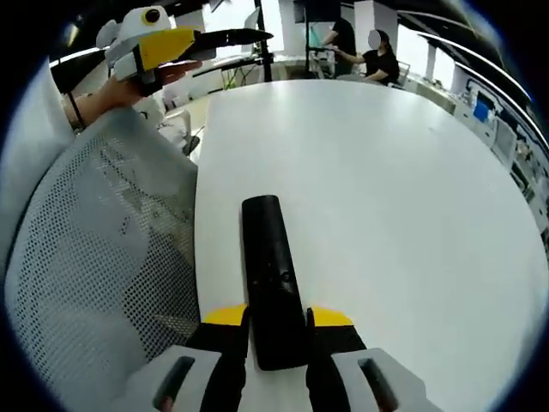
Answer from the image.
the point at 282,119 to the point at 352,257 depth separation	16.8 centimetres
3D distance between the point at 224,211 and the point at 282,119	23.8 centimetres
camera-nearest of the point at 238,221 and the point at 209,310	the point at 209,310
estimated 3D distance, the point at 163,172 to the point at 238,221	12.5 centimetres
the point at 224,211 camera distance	19.8 centimetres
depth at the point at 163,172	19.8 centimetres
